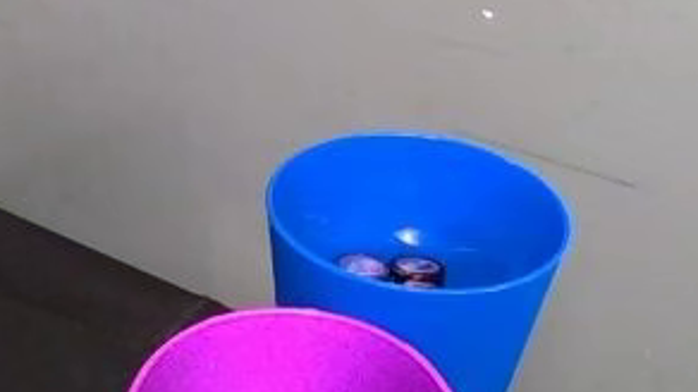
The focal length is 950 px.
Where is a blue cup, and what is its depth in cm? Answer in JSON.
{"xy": [386, 197], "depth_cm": 22.7}
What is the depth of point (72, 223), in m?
0.96
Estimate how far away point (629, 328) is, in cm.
63.4
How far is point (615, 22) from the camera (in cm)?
53.9
